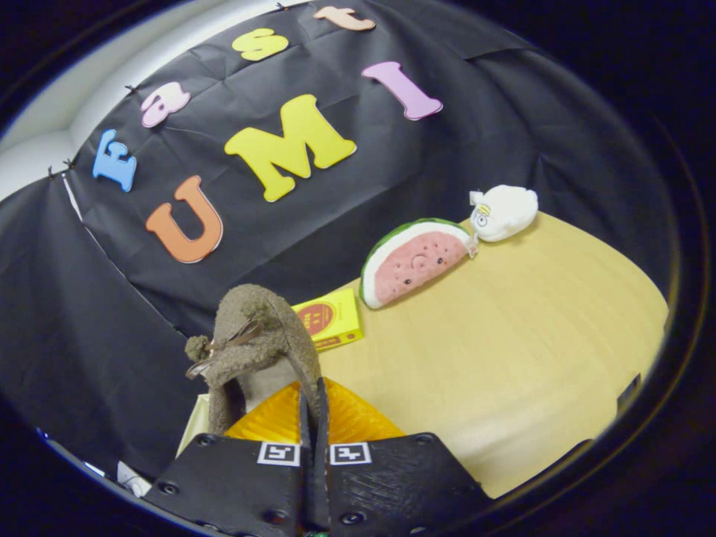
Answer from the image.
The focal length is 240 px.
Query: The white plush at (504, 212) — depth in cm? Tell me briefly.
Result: Depth: 48.8 cm.
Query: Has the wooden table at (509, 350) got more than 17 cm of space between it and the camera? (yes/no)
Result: Yes
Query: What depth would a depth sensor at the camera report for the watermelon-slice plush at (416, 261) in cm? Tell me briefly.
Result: It's roughly 54.2 cm from the lens.
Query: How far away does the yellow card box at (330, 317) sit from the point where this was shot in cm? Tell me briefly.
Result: 57.6 cm.
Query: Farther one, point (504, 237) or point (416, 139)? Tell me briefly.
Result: I think point (416, 139).
